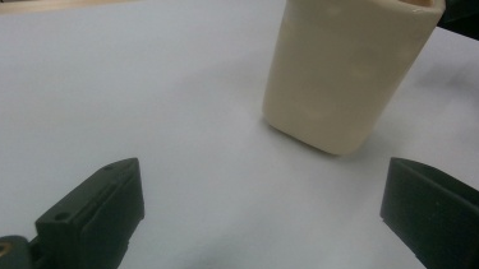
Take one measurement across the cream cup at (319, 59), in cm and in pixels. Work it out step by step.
Physical size ≈ 7.8 cm
Endpoints: (275, 49), (402, 80)
Size in the image = √((402 − 275)² + (80 − 49)²) = 131 px
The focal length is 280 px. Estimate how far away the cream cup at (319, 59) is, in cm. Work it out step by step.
Distance = focal length × physical size ÷ size in the image = 280 × 7.8 ÷ 131 = 16.7 cm
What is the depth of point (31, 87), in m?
0.223
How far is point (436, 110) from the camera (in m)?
0.283
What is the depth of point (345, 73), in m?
0.162
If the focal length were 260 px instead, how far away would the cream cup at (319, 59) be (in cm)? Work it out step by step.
Distance = focal length × physical size ÷ size in the image = 260 × 7.8 ÷ 131 = 15.5 cm
